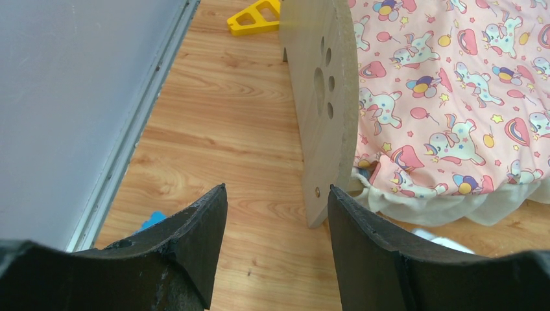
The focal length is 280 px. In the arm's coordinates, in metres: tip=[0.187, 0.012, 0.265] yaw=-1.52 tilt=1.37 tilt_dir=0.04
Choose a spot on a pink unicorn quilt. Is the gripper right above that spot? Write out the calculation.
Pink unicorn quilt: pixel (453, 66)
Where the gripper would land: (270, 258)
Error right in the picture ≈ 0.206 m
Error up in the picture ≈ 0.190 m
Picture right, in the arm's axes = (cos(yaw), sin(yaw)) = (cos(-1.52), sin(-1.52)) = (0.051, -0.999)
Picture up, in the arm's axes = (-sin(yaw), cos(yaw)) = (0.999, 0.051)
Move = error right · picture right + error up · picture up = 0.206 · (0.051, -0.999) + 0.190 · (0.999, 0.051) = (0.200, -0.196) m
New position = tip + move = (0.187, 0.012) + (0.200, -0.196) = (0.387, -0.184) m
Distance to move = √(0.200² + (-0.196)²) = 0.280 m
Lined up (within 0.02 m)? 0.280 ≥ 0.02, so no
